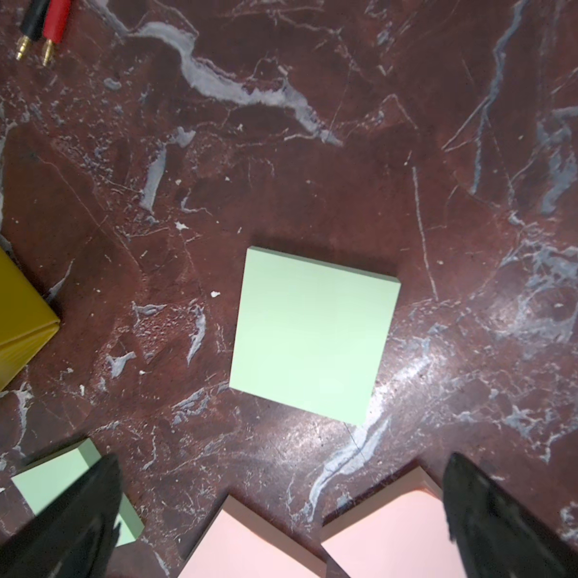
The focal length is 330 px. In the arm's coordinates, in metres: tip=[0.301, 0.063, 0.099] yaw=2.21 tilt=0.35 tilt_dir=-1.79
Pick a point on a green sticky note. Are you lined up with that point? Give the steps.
Green sticky note: pixel (315, 311)
Spot straight below the gripper: (317, 355)
Offset right in the picture: about -0.002 m
Offset up in the picture: about 0.023 m
Picture right, in the arm's axes = (cos(yaw), sin(yaw)) = (cos(2.21), sin(2.21)) = (-0.597, 0.803)
Picture up, in the arm's axes = (-sin(yaw), cos(yaw)) = (-0.803, -0.597)
Move = offset right * picture right + offset up * picture up = -0.002 * (-0.597, 0.803) + 0.023 * (-0.803, -0.597) = (-0.017, -0.015) m
Goal = tip + move = (0.301, 0.063) + (-0.017, -0.015) = (0.284, 0.048) m
Length of the move = sqrt((-0.017)^2 + (-0.015)^2) = 0.023 m
Lined up (within 0.02 m)? 0.023 >= 0.02, so no
